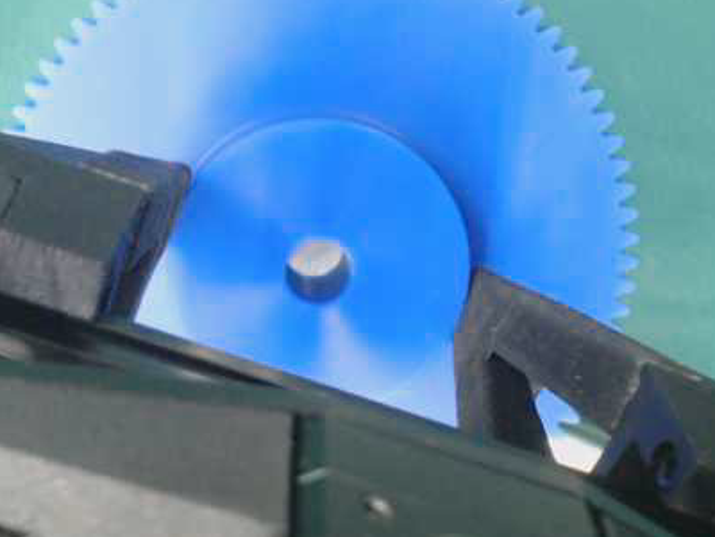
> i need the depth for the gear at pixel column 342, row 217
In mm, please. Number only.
174
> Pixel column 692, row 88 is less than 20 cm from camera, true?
Nope.
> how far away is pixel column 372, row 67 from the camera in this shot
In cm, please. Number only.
17.4
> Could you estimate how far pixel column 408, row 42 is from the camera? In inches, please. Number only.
6.8
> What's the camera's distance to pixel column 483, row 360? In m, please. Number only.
0.173
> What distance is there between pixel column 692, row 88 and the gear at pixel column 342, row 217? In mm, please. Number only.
163
